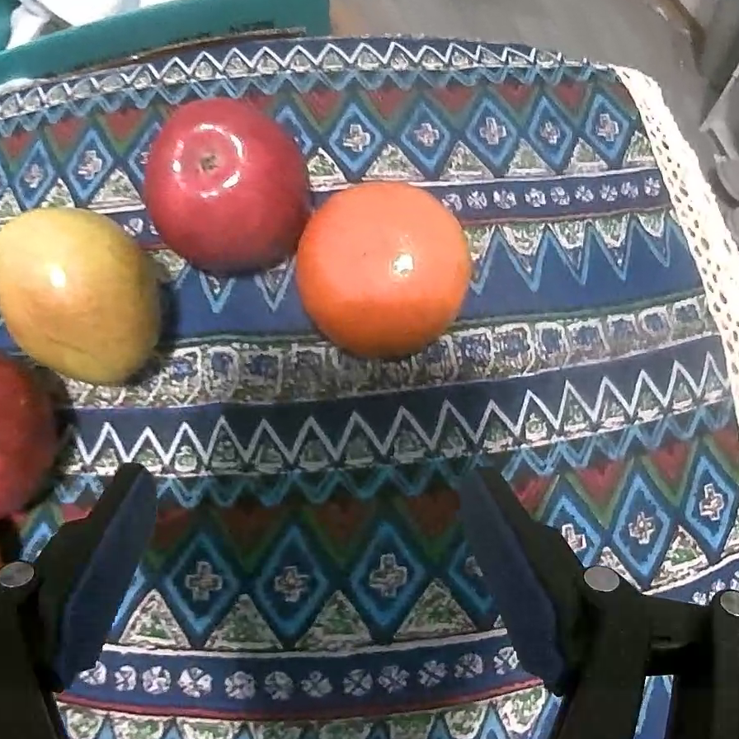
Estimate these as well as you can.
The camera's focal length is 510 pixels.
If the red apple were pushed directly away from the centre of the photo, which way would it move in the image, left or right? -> left
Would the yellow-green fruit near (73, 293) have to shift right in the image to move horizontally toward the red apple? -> yes
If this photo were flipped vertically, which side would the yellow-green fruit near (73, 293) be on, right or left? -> left
